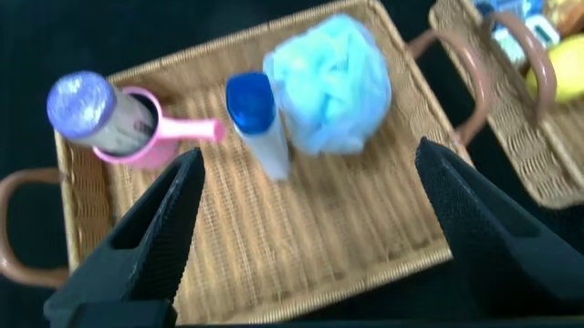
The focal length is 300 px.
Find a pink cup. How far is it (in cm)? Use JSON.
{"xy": [155, 155], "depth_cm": 33.9}
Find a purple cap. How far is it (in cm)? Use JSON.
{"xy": [82, 100], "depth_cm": 26.5}
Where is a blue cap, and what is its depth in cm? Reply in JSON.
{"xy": [248, 92], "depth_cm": 19.8}
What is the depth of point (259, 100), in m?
0.198
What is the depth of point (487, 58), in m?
0.335
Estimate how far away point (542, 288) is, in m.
0.063
